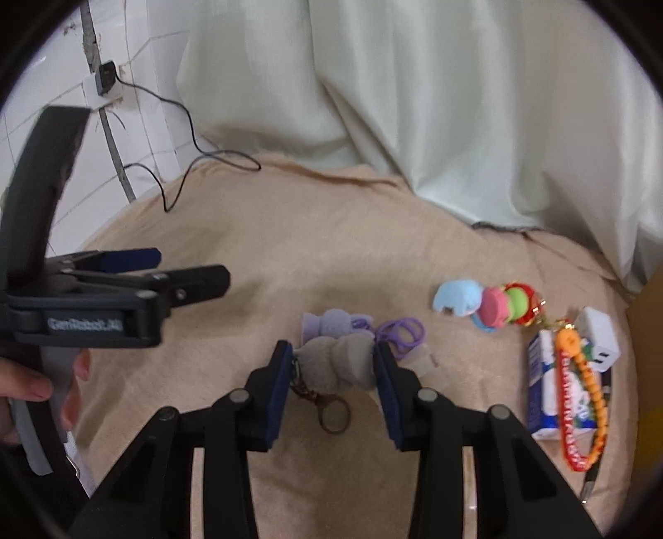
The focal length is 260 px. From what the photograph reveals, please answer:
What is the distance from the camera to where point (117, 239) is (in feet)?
0.989

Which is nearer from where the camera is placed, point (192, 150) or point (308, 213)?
point (308, 213)

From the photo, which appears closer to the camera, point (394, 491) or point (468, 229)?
point (394, 491)

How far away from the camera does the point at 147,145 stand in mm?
388

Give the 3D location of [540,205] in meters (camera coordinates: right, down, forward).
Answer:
(0.264, -0.098, 0.230)

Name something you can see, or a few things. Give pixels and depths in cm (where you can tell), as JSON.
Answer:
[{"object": "grey-brown plush keychain", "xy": [338, 363], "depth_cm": 11.2}, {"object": "orange bead strap", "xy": [580, 382]}, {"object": "wall plug", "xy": [106, 81]}, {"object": "white charger", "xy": [599, 338]}, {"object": "clear wrapper", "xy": [423, 359]}, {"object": "purple plush keychain", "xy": [332, 326], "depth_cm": 15.3}]

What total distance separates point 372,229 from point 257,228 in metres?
0.125

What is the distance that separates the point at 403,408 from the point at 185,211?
37.9 centimetres

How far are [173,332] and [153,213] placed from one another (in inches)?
10.96

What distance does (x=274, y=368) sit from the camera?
9.4cm

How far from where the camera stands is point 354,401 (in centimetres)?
14.0

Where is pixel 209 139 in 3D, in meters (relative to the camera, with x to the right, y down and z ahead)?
(-0.240, -0.281, 0.399)

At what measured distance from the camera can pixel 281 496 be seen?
10.0cm

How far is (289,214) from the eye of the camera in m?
0.282

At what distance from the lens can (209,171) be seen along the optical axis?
41.9 centimetres

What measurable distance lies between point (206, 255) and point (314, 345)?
0.184m

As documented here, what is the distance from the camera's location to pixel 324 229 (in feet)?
0.847

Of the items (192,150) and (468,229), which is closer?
(468,229)
